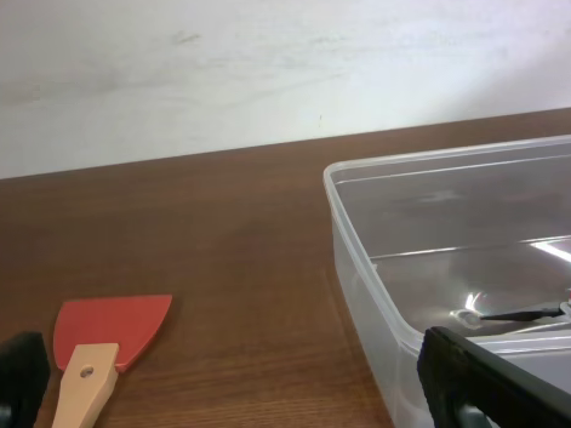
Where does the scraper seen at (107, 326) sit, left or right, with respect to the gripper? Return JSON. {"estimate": "left"}
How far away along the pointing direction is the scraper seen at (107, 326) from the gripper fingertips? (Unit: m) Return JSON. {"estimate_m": 0.169}
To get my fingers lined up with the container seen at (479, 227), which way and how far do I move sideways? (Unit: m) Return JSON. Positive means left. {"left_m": -0.218}
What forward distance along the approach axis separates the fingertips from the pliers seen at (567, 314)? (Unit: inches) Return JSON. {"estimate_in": 5.7}
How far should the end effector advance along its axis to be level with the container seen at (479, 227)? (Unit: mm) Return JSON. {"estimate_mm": 239}
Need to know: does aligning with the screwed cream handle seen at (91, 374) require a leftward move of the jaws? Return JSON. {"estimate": true}
